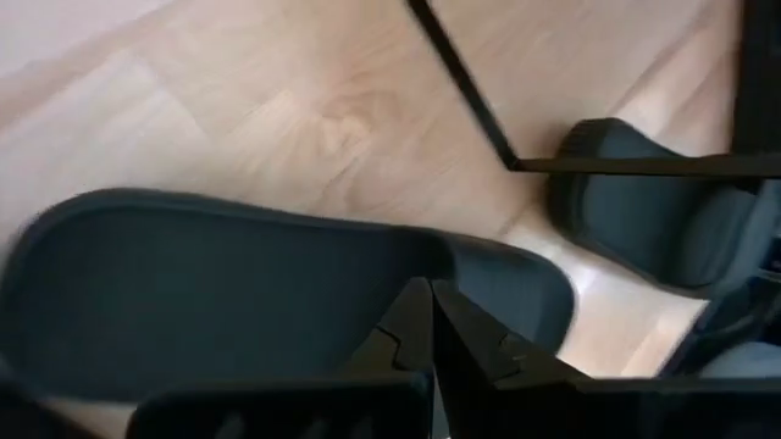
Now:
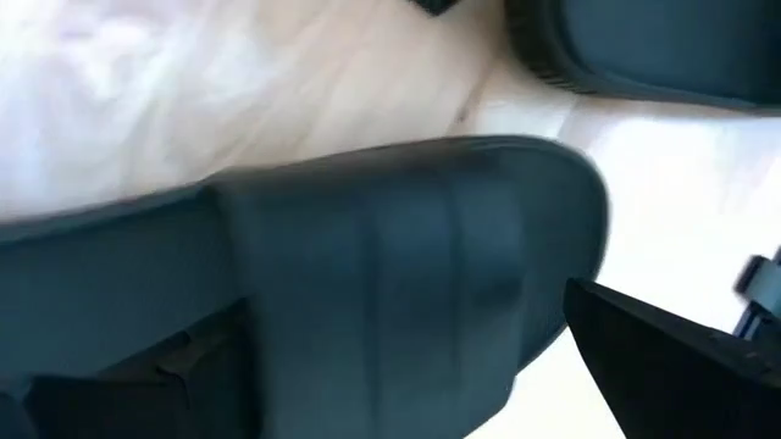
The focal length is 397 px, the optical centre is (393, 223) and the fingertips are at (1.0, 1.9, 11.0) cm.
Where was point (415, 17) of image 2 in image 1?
[500, 168]
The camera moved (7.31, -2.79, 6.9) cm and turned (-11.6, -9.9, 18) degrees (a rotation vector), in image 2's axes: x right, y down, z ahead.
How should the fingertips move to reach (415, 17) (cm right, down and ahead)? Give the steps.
Match in image 1: (500, 168)
Lens distortion: small
With the camera's turn undone = (500, 168) rotated by (11.6, 9.9, -18) degrees = (547, 31)
Shift in x = 547 - 415 = 132 px
Pixels from centre = 547 - 393 = 154 px
Depth = (focal length · move right - pixels from centre · move ahead) / shift = (397 · 7.31 - 154 · 6.9) / 132 = (2902.07 - 1062.6) / 132 = 1839.47 / 132 = 13.9 cm
Right of the camera = (x - centre x) · depth / focal length = (415 - 393) · 13.9 / 397 = 0.8 cm
Down from the camera = (y - centre y) · depth / focal length = (17 - 223) · 13.9 / 397 = -7.2 cm
From the fingertips = (right, down, depth) - fingertips = (0.8, -7.2, 13.9) - (1.0, 1.9, 11.0) = (-0.2, -9.1, 2.9) cm
Would the fingertips close on that exact spot? no
